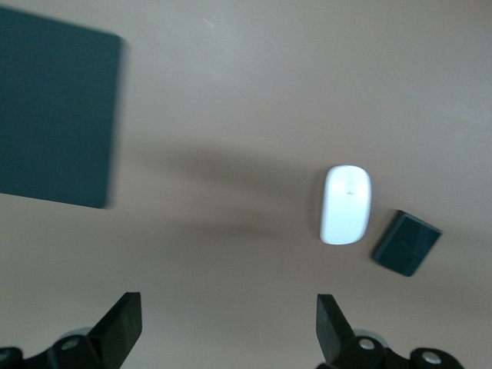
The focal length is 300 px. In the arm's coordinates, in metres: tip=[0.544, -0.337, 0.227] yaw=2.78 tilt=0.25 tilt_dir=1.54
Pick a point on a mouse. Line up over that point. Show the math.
Mouse: at (346, 211)
Where the gripper would land: (224, 177)
Offset right in the image ≈ 0.162 m
Offset up in the image ≈ -0.051 m
Image right, in the arm's axes = (cos(yaw), sin(yaw)) = (cos(2.78), sin(2.78)) = (-0.935, 0.354)
Image up, in the arm's axes = (-sin(yaw), cos(yaw)) = (-0.354, -0.935)
Move = offset right × image right + offset up × image up = 0.162 × (-0.935, 0.354) + (-0.051) × (-0.354, -0.935) = (-0.133, 0.105) m
Target = tip + move = (0.544, -0.337) + (-0.133, 0.105) = (0.411, -0.232) m
Length of the move = √((-0.133)² + 0.105²) = 0.169 m
Already lined up (within 0.02 m)? 0.169 ≥ 0.02, so no
